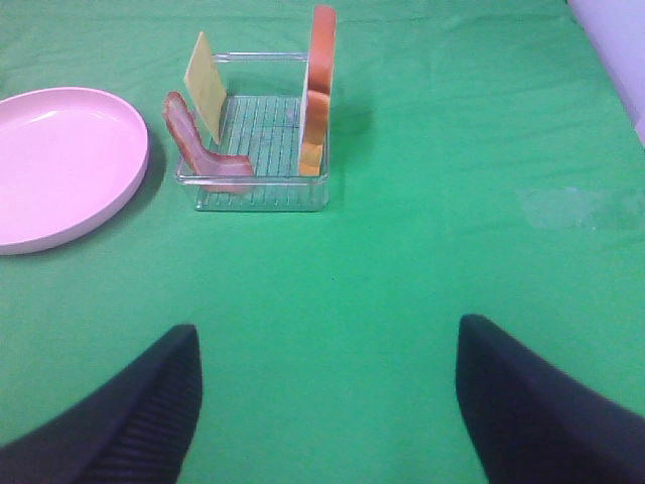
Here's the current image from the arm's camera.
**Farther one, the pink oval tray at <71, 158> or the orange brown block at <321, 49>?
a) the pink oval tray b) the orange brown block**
a)

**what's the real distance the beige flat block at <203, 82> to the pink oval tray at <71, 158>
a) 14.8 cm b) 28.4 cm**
a)

